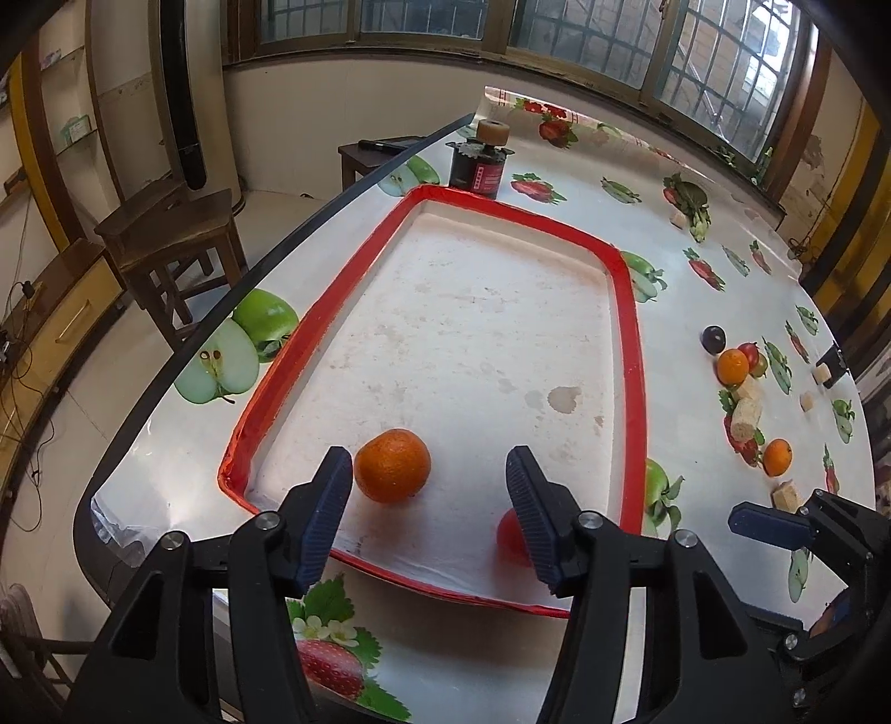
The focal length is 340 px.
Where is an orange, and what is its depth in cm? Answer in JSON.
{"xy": [392, 465], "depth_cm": 14.1}
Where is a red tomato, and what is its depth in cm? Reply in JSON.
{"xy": [510, 537], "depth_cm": 13.6}
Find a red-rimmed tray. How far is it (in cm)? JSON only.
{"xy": [632, 333], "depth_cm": 22.1}
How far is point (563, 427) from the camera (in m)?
0.20
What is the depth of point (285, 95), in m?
1.19
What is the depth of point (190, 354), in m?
0.17
